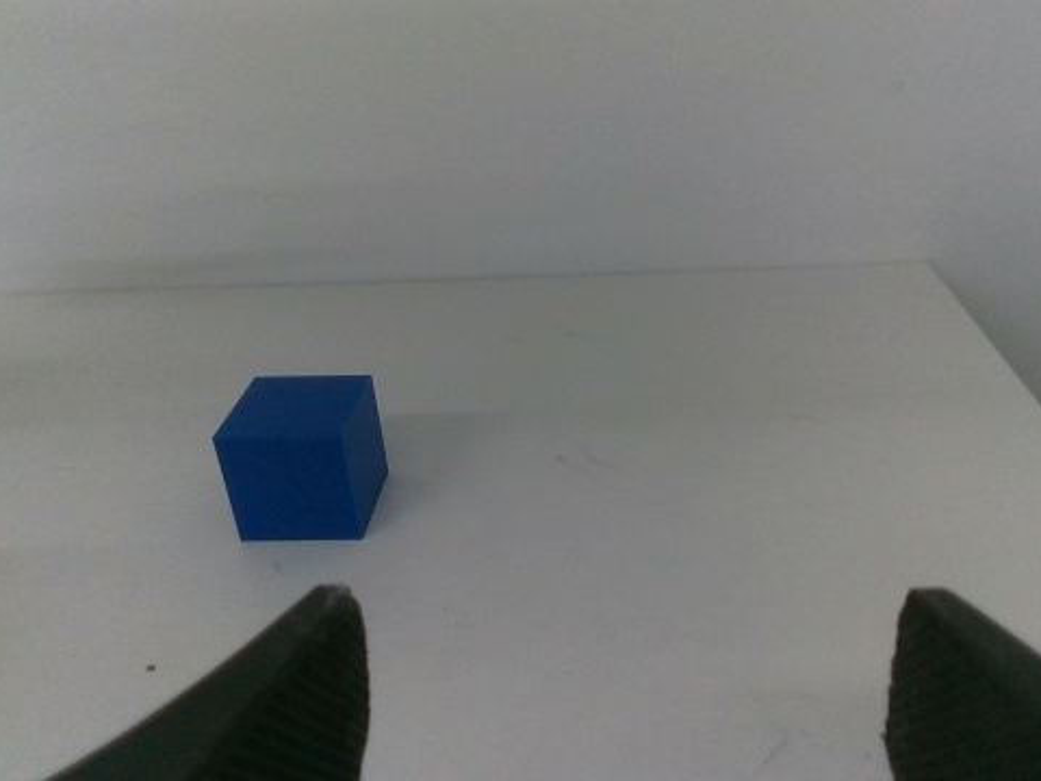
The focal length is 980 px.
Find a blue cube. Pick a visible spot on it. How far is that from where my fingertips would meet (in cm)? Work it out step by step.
Where the fingertips would meet: pixel (634, 649), depth ≈ 11.9 cm
Blue cube: pixel (302, 458), depth ≈ 39.0 cm
Forward = object depth − fingertip depth = 39.0 − 11.9 = 27.1 cm
Right of the fingertips ≈ -11.6 cm
Down from the fingertips ≈ -0.4 cm
Straight-line distance = √(forward² + right² + down²) = √(27.1² + (-11.6)² + (-0.4)²) = 29.5 cm
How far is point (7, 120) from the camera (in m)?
0.608
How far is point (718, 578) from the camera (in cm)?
38.2
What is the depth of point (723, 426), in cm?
47.7
